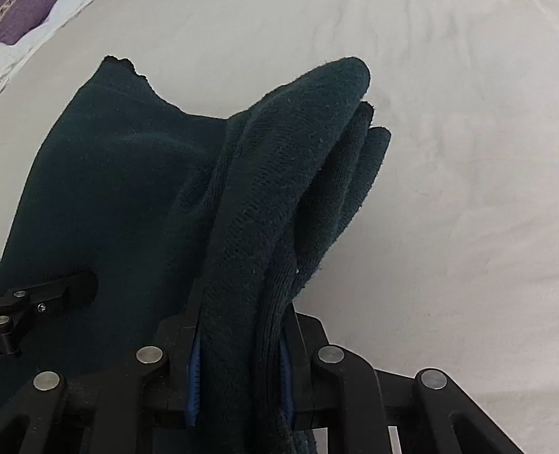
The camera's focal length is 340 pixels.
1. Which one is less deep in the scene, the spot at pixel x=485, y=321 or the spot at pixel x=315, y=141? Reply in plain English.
I'd say the spot at pixel x=315, y=141.
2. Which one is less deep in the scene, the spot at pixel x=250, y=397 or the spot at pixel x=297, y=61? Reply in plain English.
I'd say the spot at pixel x=250, y=397.
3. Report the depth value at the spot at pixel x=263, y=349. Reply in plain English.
I'd estimate 0.089 m.
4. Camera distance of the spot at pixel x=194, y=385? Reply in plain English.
Roughly 0.070 m from the viewpoint.
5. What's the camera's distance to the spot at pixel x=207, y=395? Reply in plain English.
That's 0.085 m.
